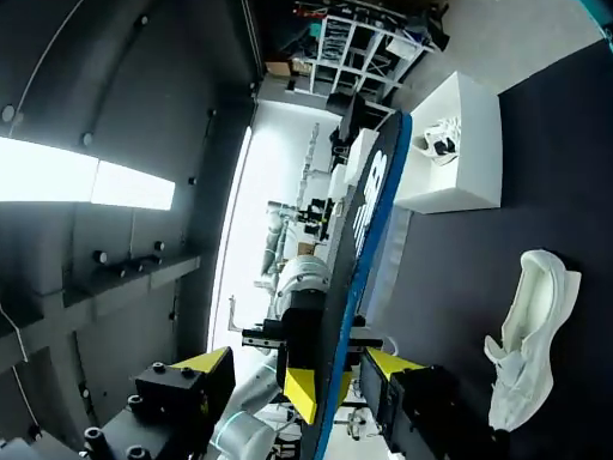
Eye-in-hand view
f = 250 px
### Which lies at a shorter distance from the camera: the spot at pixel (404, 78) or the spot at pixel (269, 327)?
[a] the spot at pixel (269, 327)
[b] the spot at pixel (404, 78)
[a] the spot at pixel (269, 327)

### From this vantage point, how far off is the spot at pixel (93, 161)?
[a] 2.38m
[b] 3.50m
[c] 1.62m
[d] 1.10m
[d] 1.10m

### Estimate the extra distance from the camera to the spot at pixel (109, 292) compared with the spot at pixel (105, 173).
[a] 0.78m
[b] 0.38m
[a] 0.78m

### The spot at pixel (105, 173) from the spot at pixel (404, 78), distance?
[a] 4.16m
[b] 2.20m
[a] 4.16m

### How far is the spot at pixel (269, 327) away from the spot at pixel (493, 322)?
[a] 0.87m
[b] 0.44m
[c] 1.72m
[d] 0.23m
[b] 0.44m

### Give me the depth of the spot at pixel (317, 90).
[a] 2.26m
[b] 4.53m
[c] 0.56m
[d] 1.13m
[b] 4.53m

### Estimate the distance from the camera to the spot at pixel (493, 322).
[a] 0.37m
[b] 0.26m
[a] 0.37m

